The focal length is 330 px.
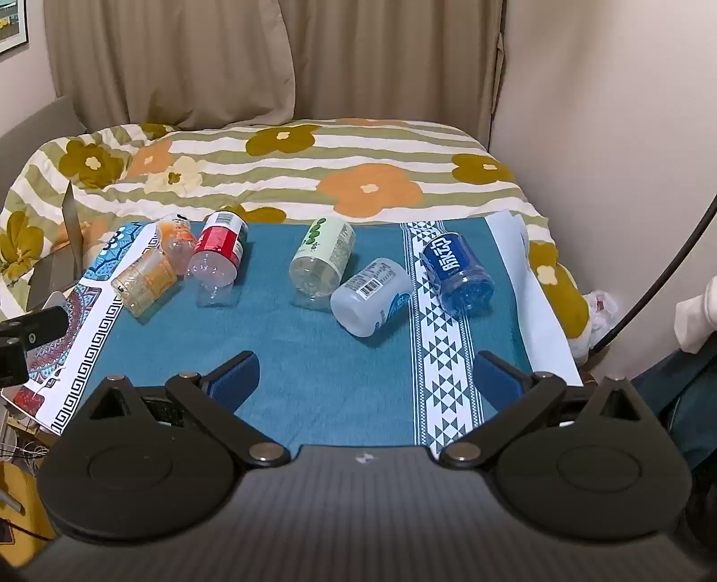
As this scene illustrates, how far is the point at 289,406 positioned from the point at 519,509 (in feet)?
0.978

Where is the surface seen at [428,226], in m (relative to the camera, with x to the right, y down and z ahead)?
(0.104, -0.078, 0.530)

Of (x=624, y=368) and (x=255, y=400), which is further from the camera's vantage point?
(x=624, y=368)

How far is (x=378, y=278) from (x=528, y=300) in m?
0.169

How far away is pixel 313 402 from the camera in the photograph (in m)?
0.309

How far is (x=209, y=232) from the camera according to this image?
0.400 meters

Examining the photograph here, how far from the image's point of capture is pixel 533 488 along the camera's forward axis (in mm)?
42

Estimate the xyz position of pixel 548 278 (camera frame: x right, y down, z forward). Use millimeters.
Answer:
(358, 8, 578)

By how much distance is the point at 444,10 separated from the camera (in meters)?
1.065

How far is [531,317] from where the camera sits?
0.325 metres

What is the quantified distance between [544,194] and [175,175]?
1.288 m

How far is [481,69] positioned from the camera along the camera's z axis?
4.055 feet

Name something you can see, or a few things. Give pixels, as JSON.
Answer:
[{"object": "dark cable", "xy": [663, 278]}]

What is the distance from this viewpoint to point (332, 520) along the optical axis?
4.0 cm

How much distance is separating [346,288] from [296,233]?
18.7 centimetres

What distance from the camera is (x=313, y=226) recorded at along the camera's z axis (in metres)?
0.415

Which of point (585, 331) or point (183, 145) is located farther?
point (183, 145)

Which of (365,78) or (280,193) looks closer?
(280,193)
